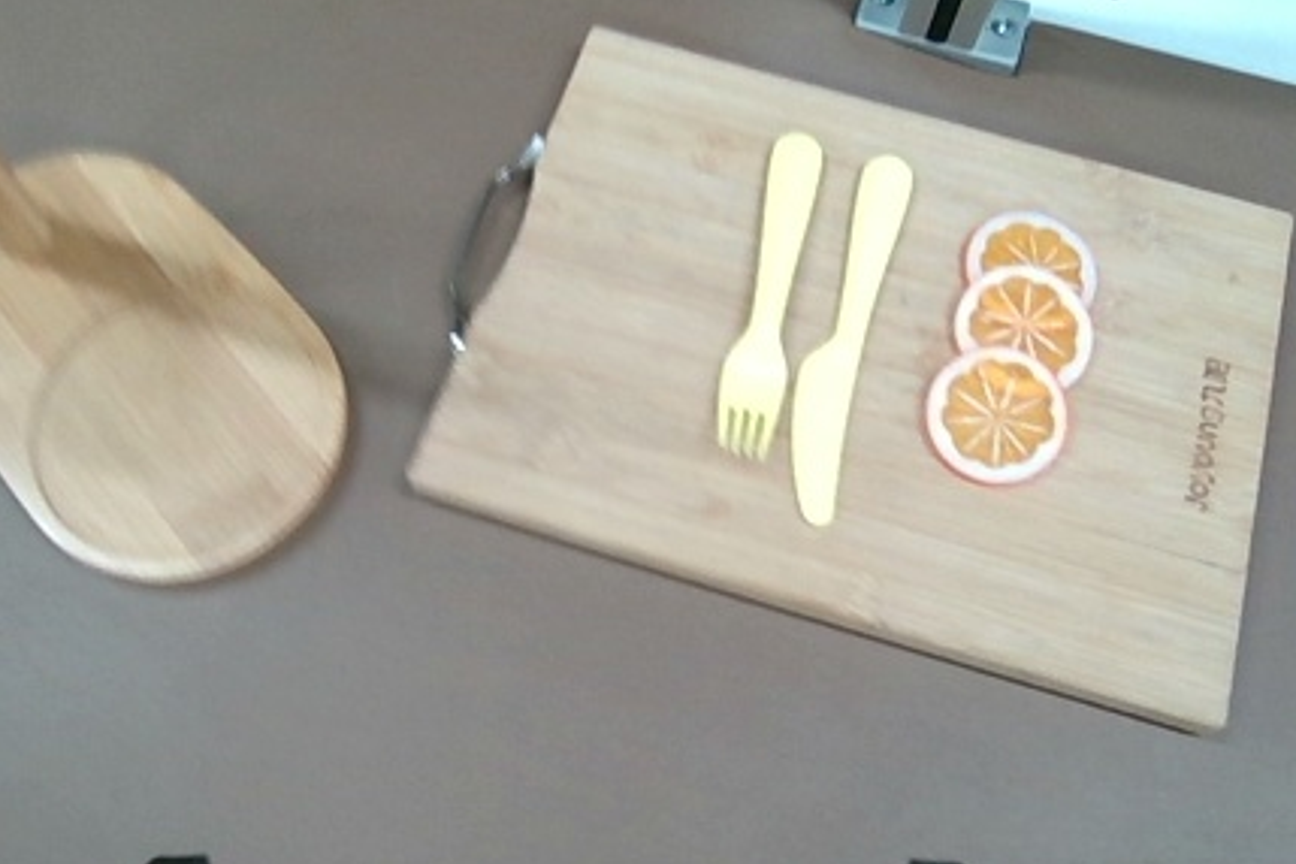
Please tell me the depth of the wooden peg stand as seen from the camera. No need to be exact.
Roughly 48 cm

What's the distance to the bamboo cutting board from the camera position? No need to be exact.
Roughly 48 cm

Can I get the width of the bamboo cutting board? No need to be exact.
Roughly 32 cm

